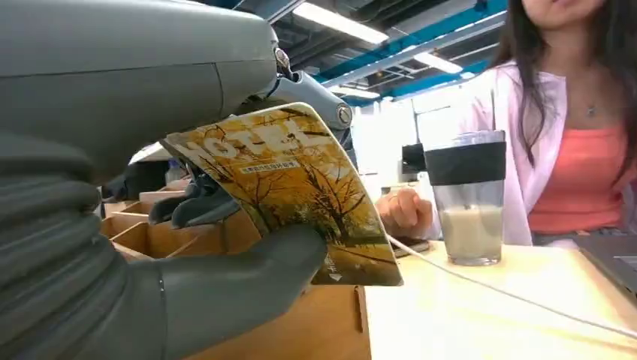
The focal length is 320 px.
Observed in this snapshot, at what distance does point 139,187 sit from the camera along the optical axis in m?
0.91

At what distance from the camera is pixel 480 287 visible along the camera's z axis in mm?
316

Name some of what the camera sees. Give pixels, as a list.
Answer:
- card (300,187)
